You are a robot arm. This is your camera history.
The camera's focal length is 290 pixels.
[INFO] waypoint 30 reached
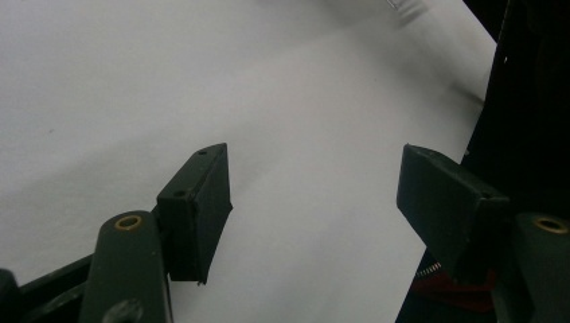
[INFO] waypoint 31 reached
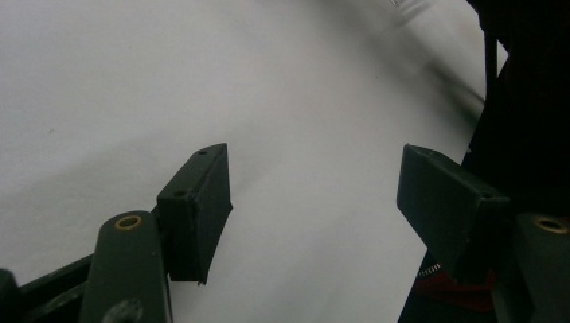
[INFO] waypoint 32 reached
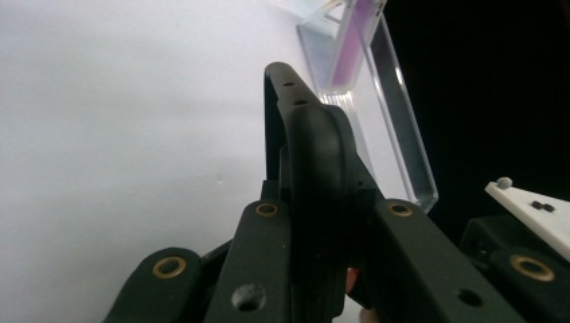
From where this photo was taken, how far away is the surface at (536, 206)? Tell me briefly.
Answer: 151 mm or so.
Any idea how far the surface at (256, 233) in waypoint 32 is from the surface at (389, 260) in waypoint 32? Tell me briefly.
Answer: Roughly 31 mm.
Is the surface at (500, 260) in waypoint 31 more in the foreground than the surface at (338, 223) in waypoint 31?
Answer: Yes
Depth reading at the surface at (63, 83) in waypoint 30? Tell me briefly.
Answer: About 129 mm from the camera.
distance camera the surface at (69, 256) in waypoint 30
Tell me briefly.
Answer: It's roughly 108 mm from the lens.
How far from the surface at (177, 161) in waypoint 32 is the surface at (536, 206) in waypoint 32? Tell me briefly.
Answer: Just about 208 mm.
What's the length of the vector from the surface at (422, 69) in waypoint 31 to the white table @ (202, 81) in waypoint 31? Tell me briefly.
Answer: It's about 246 mm.
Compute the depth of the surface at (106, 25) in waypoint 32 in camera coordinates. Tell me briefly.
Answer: That's 179 mm.
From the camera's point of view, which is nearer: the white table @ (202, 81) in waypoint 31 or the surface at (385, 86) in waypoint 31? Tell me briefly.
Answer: That would be the white table @ (202, 81) in waypoint 31.
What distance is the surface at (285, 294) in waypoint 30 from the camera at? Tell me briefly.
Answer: Maybe 145 mm.
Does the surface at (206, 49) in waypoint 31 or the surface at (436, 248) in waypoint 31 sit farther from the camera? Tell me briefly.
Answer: The surface at (206, 49) in waypoint 31, by depth.
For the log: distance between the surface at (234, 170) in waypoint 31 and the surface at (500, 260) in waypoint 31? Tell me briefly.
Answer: Roughly 117 mm in a straight line.
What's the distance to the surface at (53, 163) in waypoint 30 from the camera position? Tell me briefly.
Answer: 116 mm, roughly.
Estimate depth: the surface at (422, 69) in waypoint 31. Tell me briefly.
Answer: The surface at (422, 69) in waypoint 31 sits about 308 mm away.
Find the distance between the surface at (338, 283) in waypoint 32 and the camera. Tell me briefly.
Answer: Roughly 85 mm from the viewpoint.
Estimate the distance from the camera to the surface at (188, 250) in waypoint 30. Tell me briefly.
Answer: I'd estimate 71 mm.
